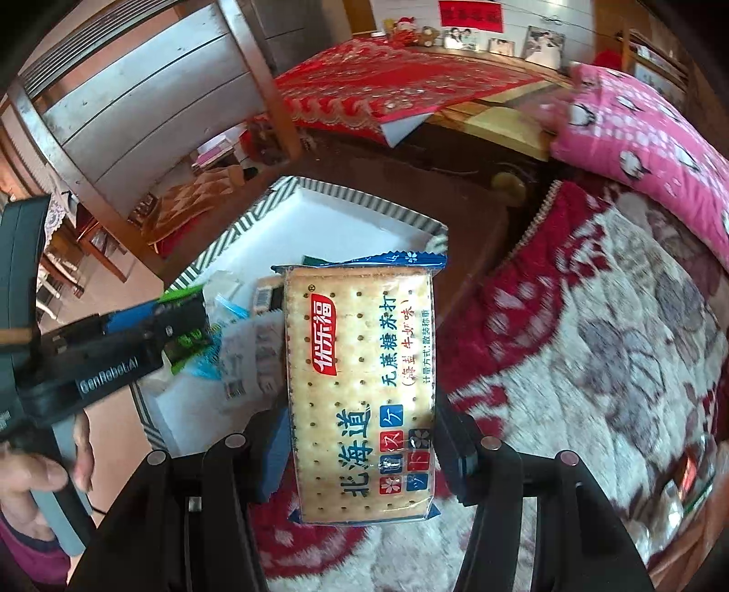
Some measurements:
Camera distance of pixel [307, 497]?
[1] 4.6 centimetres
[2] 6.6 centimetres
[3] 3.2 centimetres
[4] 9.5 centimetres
[4]

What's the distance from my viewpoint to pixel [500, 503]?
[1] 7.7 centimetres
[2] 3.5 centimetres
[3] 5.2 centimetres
[3]

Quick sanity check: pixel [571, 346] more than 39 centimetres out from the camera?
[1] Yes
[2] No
[2]

